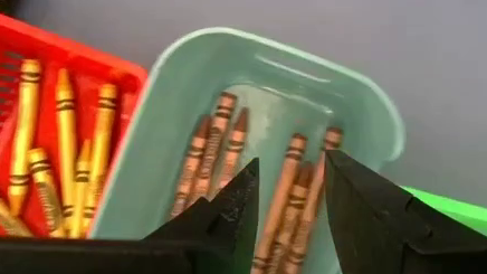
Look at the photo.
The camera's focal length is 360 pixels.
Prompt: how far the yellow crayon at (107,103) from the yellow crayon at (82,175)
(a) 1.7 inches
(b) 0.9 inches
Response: a

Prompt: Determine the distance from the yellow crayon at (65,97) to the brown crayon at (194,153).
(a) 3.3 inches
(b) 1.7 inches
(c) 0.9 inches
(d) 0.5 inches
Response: a

